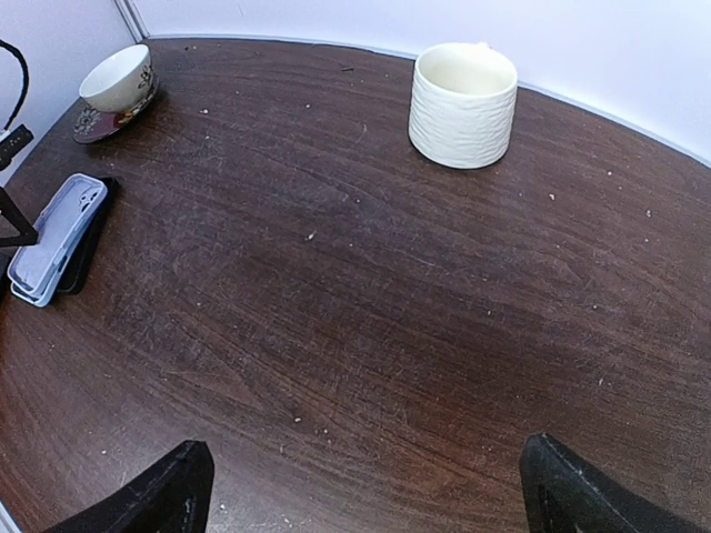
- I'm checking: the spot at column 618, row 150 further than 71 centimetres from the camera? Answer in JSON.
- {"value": false}
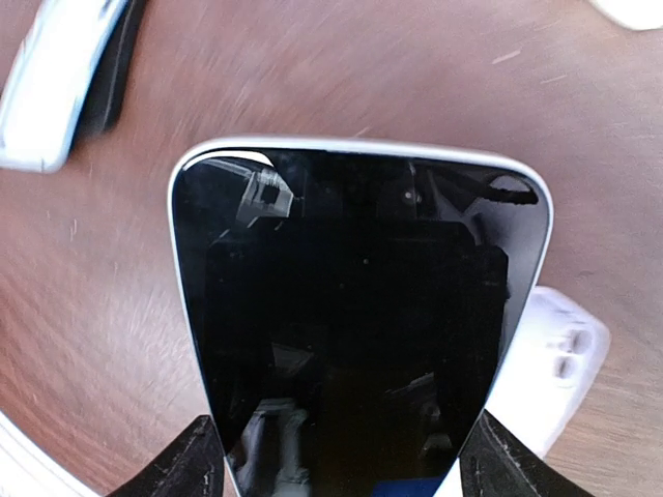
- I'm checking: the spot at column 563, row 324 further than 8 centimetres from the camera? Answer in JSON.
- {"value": true}
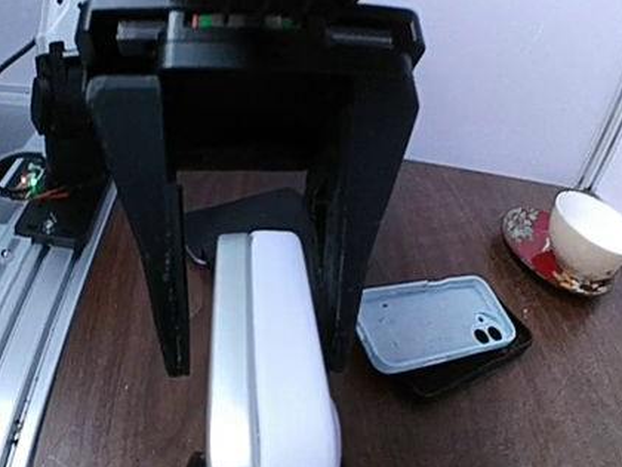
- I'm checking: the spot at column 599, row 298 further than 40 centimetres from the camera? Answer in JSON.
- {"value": true}
